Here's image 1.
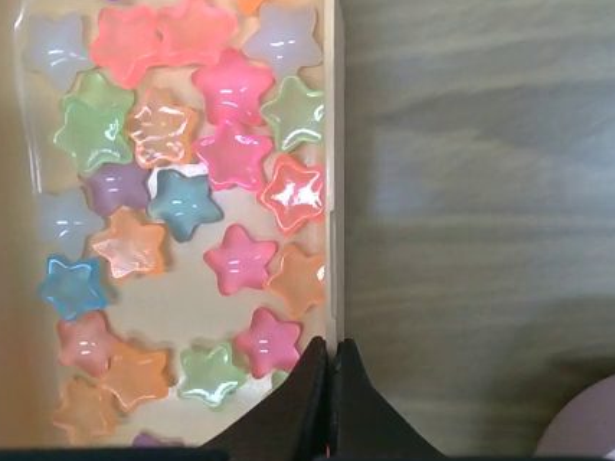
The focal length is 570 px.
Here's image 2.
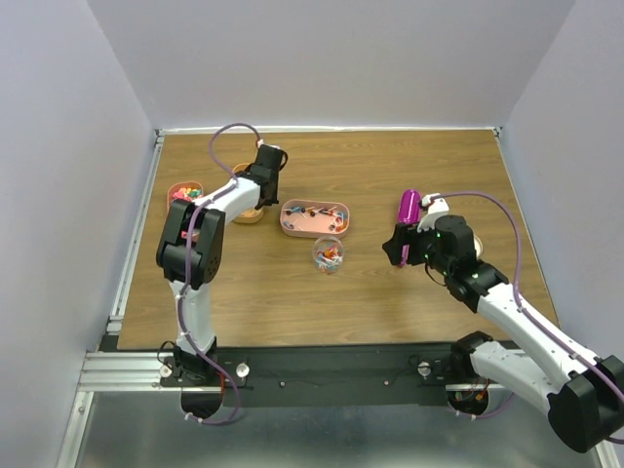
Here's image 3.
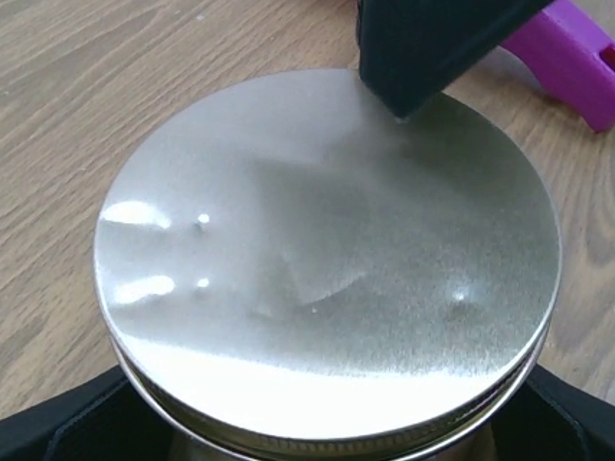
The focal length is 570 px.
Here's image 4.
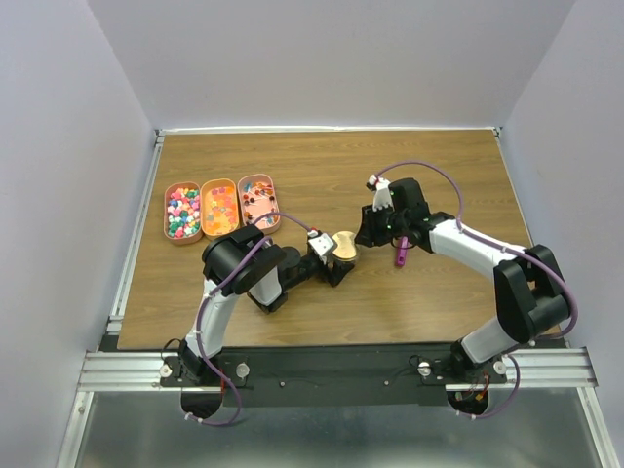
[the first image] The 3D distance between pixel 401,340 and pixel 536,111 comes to 8 cm.
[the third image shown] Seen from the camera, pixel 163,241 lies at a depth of 10 cm.
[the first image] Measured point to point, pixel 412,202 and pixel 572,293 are 5 cm apart.
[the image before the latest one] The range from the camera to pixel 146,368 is 8 cm.
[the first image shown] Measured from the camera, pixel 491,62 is 16 cm away.
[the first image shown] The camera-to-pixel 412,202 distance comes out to 17 cm.
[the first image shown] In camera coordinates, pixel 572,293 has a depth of 16 cm.
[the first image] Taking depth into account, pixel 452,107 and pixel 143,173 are 9 cm apart.
